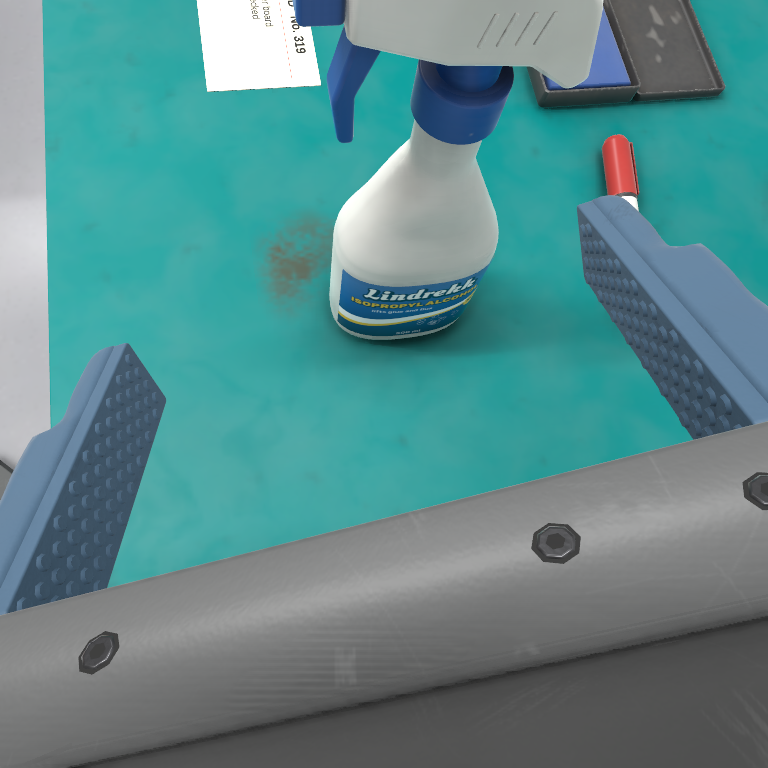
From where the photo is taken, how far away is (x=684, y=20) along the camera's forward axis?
48.1 centimetres

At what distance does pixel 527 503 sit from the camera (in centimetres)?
6.7

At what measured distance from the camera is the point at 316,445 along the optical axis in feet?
1.141

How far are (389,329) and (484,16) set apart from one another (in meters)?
0.191

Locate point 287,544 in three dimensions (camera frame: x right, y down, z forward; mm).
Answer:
(-11, 19, 72)

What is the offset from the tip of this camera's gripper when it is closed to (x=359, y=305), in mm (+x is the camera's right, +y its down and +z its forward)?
(-6, -23, 172)

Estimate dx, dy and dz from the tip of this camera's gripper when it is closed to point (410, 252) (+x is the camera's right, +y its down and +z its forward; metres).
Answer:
(0.019, -0.041, 0.129)

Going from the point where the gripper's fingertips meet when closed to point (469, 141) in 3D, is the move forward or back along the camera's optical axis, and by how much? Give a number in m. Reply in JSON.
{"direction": "forward", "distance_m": 0.068}

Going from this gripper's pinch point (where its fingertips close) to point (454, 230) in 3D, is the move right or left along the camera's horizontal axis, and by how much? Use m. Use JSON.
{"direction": "right", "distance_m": 0.038}

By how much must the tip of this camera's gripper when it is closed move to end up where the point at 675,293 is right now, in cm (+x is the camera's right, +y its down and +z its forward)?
(5.7, 0.3, -4.8)

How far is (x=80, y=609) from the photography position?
7.4cm

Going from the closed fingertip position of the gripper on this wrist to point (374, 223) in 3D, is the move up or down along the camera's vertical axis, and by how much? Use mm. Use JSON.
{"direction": "up", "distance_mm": 52}

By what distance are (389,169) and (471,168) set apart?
1.38 inches

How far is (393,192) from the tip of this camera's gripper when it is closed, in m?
0.124

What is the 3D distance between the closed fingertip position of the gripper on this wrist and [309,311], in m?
0.224

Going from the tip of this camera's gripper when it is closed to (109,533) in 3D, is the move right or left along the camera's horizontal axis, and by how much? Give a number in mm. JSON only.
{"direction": "left", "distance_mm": 48}

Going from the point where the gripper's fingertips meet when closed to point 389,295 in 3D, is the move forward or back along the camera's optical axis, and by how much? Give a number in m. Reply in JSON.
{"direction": "forward", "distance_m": 0.157}

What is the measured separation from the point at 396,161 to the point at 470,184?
32 millimetres

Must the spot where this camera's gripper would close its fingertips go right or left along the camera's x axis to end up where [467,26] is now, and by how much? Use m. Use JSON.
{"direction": "right", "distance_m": 0.031}

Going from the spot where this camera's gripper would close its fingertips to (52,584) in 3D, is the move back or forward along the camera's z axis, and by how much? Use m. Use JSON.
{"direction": "back", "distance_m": 0.047}
